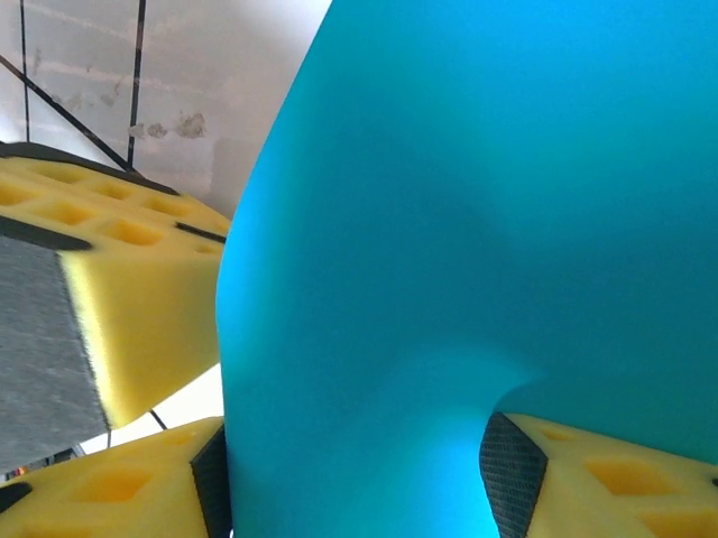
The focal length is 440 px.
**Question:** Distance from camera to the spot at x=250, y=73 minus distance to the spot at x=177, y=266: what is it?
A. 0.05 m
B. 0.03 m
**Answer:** B.

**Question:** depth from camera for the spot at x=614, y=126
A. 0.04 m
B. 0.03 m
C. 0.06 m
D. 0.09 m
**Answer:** C.

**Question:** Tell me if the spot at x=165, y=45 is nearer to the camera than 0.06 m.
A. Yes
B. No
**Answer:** B.

